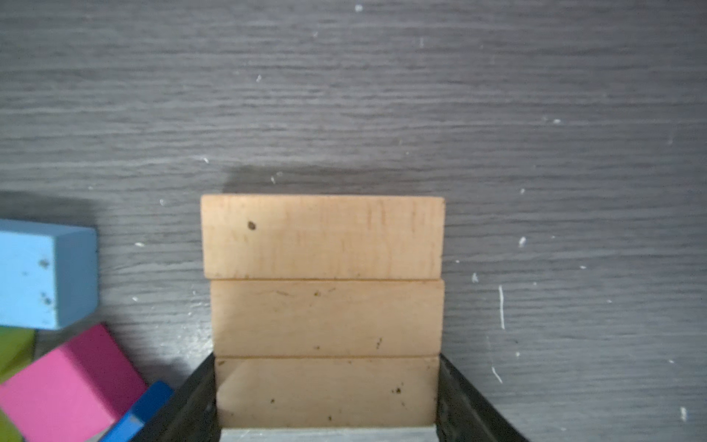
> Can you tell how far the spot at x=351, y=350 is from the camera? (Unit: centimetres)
About 7.6 cm.
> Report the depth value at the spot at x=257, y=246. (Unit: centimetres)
About 7.1 cm.
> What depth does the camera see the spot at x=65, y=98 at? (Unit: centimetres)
About 8.5 cm.
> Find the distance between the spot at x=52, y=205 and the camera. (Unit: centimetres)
About 9.0 cm.
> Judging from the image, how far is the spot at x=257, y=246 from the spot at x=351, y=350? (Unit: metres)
About 0.041 m.
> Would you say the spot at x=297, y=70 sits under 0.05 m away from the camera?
No.
